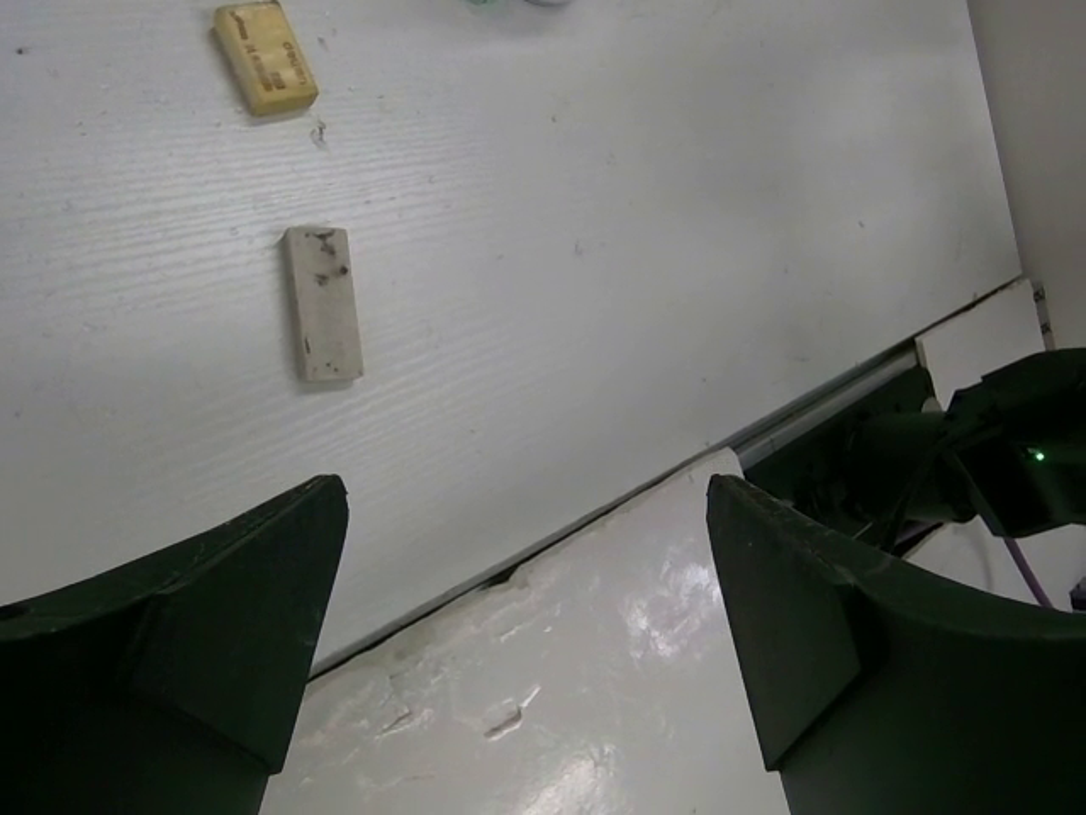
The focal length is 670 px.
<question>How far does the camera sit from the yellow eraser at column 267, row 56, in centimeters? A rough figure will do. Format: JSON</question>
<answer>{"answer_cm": 22}</answer>
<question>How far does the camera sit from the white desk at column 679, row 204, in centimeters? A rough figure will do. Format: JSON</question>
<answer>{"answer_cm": 34}</answer>
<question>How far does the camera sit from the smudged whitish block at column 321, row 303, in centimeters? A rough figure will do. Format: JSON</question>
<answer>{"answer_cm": 23}</answer>
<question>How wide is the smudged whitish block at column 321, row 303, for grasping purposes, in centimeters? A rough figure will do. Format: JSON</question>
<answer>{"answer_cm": 2}</answer>
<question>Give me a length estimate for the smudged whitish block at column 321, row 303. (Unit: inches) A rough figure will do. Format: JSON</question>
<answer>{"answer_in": 2}</answer>
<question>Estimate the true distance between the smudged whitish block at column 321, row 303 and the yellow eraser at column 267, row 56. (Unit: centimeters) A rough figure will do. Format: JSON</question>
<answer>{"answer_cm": 8}</answer>
